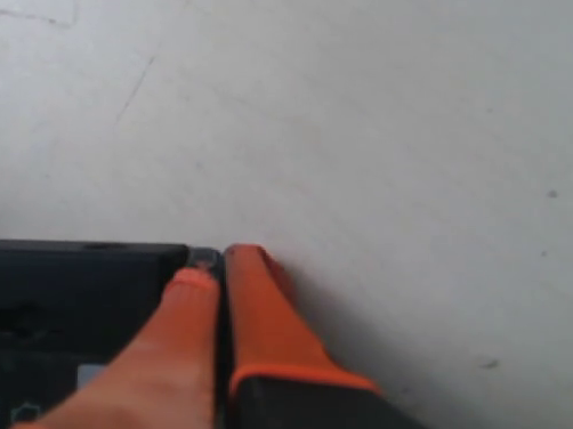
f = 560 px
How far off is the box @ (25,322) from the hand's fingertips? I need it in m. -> Approx. 0.040 m.
